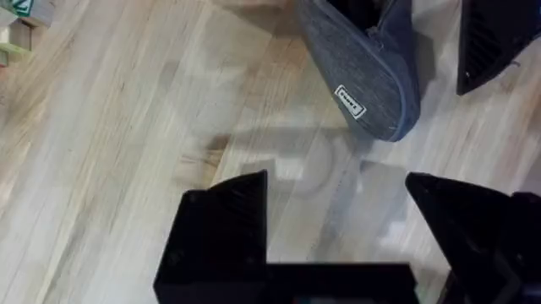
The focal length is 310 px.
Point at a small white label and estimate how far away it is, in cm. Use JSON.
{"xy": [357, 110], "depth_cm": 31.7}
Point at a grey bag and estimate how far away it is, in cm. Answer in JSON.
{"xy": [359, 38], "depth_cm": 27.2}
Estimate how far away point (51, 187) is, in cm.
37.9
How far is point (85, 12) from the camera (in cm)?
38.0
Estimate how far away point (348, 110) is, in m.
0.334
